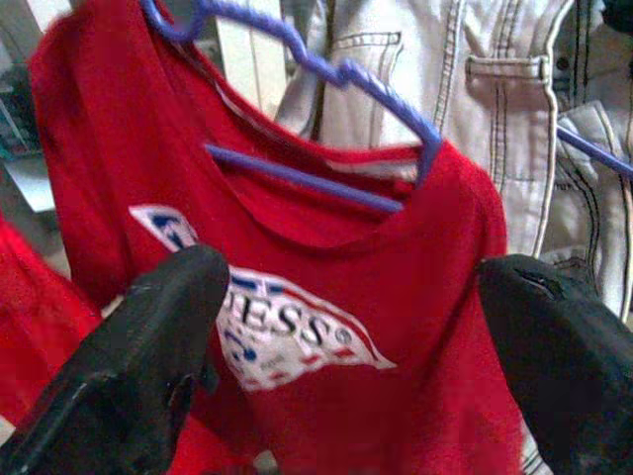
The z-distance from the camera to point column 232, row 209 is 9.8 in.
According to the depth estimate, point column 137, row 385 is 2.4 in from the camera.
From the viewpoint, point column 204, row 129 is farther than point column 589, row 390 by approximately 6.6 in.
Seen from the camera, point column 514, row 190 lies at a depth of 9.0 in.
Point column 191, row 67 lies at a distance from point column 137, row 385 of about 8.0 in.
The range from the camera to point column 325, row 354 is 11.9 in.
